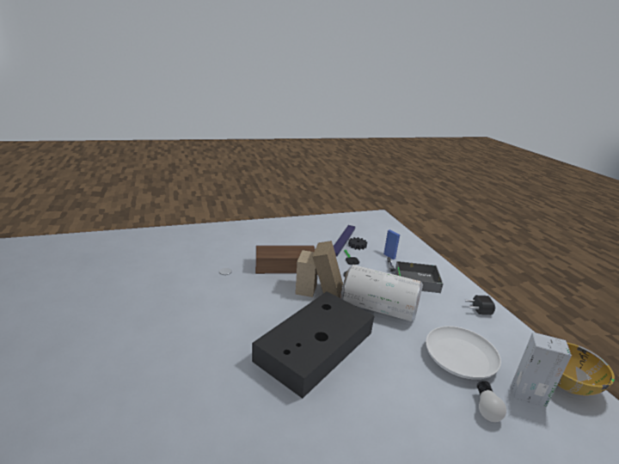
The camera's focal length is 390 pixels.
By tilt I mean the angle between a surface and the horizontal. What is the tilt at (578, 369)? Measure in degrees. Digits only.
48
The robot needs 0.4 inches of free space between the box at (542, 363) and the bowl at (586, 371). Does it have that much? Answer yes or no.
no
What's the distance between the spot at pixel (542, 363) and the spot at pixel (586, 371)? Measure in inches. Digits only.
4.9
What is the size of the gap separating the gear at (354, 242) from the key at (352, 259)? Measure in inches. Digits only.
0.7
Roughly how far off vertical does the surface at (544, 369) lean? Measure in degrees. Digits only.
0
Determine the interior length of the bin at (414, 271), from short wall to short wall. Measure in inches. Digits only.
2.9
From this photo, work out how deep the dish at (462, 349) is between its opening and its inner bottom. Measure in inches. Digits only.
0.5
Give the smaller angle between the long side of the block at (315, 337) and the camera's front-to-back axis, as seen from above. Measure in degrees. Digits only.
37
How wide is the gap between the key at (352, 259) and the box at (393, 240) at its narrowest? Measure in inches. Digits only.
2.6
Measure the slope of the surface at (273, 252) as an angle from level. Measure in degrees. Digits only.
0
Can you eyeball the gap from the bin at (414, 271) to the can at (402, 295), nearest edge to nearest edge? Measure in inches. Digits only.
1.7
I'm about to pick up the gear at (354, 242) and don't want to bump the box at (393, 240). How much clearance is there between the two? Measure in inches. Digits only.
1.6
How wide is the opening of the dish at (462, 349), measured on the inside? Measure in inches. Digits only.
3.9
